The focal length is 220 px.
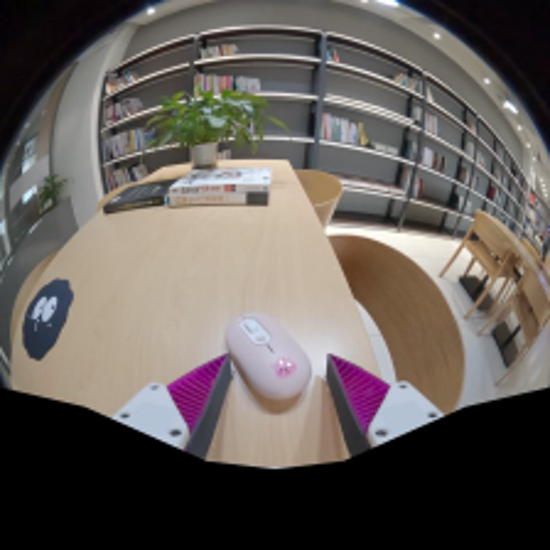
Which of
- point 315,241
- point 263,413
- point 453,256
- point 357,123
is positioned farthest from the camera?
point 357,123

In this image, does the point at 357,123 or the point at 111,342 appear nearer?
the point at 111,342

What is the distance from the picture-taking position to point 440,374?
23.9 cm

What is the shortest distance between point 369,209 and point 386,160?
65.4cm

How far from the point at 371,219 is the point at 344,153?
0.818m

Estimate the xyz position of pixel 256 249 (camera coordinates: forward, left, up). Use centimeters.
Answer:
(36.2, 3.2, 4.3)

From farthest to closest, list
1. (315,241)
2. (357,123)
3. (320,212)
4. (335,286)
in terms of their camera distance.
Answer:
(357,123)
(320,212)
(315,241)
(335,286)

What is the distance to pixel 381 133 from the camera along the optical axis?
169.5cm

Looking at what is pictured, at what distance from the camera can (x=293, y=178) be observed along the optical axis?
74.0 centimetres

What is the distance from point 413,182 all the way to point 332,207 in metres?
1.777

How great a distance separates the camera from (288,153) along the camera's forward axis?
1.889 metres

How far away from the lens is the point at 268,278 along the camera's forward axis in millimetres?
307

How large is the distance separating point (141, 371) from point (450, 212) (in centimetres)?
313.0

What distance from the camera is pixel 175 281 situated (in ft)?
0.953

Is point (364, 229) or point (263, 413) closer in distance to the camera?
point (263, 413)

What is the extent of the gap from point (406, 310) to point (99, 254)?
64.9cm

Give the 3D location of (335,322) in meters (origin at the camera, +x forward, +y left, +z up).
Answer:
(0.251, -0.073, -0.059)

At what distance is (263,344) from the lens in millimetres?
188

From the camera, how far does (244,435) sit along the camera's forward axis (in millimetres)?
147

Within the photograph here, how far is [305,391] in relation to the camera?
0.604 feet

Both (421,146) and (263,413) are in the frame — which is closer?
(263,413)

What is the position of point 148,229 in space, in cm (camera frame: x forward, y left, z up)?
(40.8, 28.0, 9.9)

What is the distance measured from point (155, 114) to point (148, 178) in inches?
59.45
